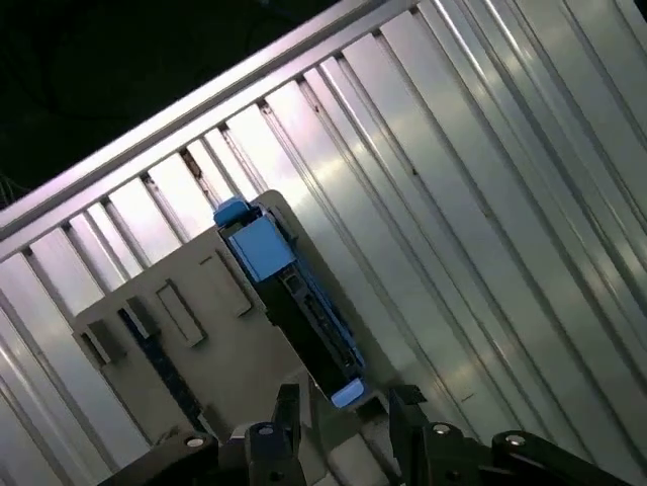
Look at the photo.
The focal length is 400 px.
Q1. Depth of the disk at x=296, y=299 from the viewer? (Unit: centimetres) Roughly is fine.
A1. 20

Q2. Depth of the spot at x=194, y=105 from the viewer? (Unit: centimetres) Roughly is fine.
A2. 35

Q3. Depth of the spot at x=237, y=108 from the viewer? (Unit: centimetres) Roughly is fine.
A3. 35

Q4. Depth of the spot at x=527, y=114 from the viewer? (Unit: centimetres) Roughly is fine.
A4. 36

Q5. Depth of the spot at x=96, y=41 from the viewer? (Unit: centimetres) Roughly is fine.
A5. 115

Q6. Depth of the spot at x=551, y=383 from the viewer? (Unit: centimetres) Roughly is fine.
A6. 36

